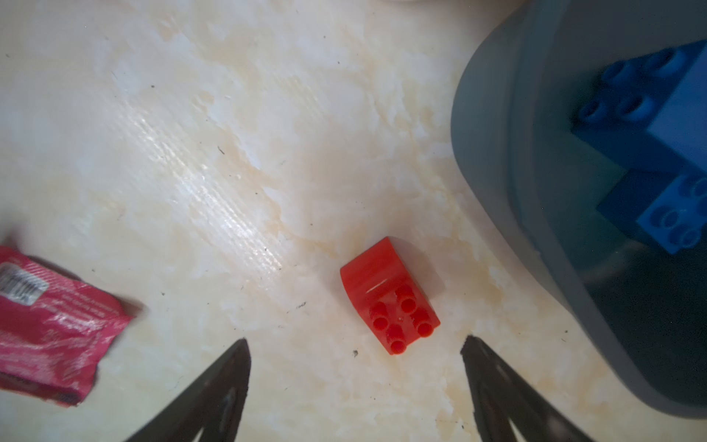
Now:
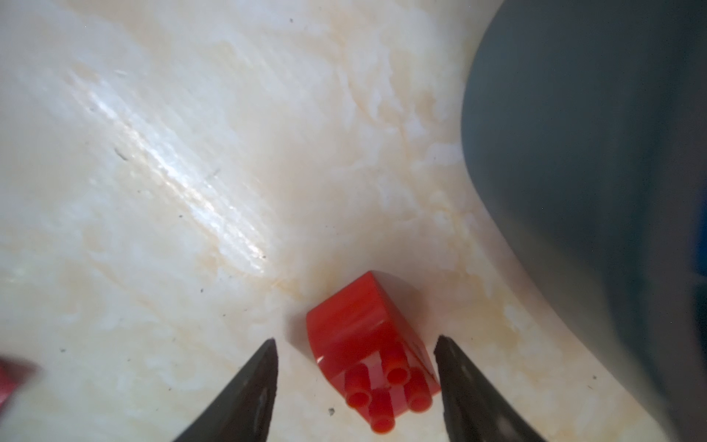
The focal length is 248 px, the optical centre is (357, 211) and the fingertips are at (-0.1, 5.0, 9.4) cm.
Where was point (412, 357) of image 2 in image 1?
[419, 297]
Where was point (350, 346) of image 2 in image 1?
[374, 287]
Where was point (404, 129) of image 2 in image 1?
[412, 132]
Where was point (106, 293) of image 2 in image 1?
[199, 250]
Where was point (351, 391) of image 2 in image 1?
[375, 317]
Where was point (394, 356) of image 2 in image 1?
[405, 292]
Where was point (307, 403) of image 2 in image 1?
[337, 346]
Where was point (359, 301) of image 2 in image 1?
[379, 257]
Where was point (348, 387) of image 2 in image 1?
[372, 315]
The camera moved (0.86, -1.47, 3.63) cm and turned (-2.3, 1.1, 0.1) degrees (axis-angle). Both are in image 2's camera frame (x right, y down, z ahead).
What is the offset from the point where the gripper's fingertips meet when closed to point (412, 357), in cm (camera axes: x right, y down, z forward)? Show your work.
Match in image 1: (419, 297)
Lens distortion: small
Corrected for the turn = (419, 297) rotated by (2.3, -1.1, -0.1) degrees = (413, 286)
Disparity in y = 286 - 357 = -71 px
Pixels from centre = 286 - 211 = 75 px
Depth = (focal length · move down - pixels from centre · move ahead) / disparity = (248 · (-1.47) - 75 · 3.63) / (-71) = (-364.56 - 272.25) / (-71) = -636.81 / (-71) = 9.0 cm
Right of the camera ≈ 2.0 cm
Down from the camera ≈ 5.0 cm
From the fingertips = (right, down, depth) - fingertips = (2.0, 5.0, 9.0) - (-0.1, 5.0, 9.4) = (2.1, 0.0, -0.4) cm
Is that point where the fingertips would close? maybe
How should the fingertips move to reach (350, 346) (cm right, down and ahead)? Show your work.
Match in image 1: (374, 287)
Lens distortion: small
Corrected for the turn = (374, 287) rotated by (2.3, -1.1, -0.1) degrees = (369, 276)
Disparity in y = 276 - 346 = -70 px
Pixels from centre = 276 - 211 = 65 px
Depth = (focal length · move down - pixels from centre · move ahead) / disparity = (248 · (-1.47) - 65 · 3.63) / (-70) = (-364.56 - 235.95) / (-70) = -600.51 / (-70) = 8.6 cm
Right of the camera ≈ -0.2 cm
Down from the camera ≈ 4.4 cm
From the fingertips = (right, down, depth) - fingertips = (-0.2, 4.4, 8.6) - (-0.1, 5.0, 9.4) = (-0.1, -0.6, -0.8) cm
Is that point where the fingertips would close? yes
